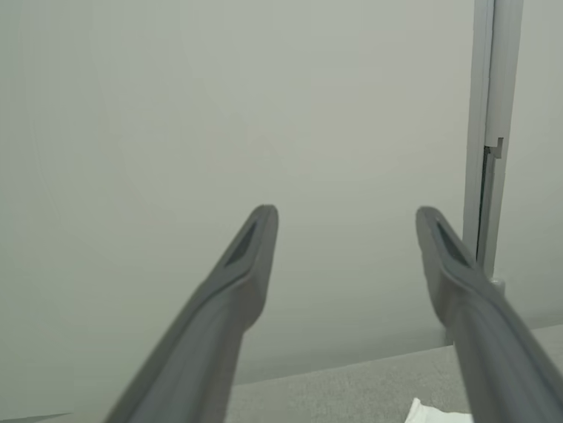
Prompt: By how much does the camera's distance to the point at (398,250) exceed its distance to the point at (287,404)?
a. 65.5 cm
b. 105.8 cm
c. 40.6 cm
d. 25.1 cm
Response: d.

Prompt: Which is nearest the camera out of the point at (171,90) and the point at (19,303)?
a. the point at (171,90)
b. the point at (19,303)
Response: a.

Prompt: At what distance from the camera does the point at (39,167) appear?
a. 55.1 cm
b. 25.3 cm
Response: a.

Prompt: What depth would a depth sensor at the camera report for the point at (354,198)?
a. 106.2 cm
b. 399.9 cm
c. 206.1 cm
d. 54.8 cm
Response: d.

Prompt: what depth is the point at (458,95) at
a. 100.0 cm
b. 22.9 cm
c. 47.9 cm
Response: c.

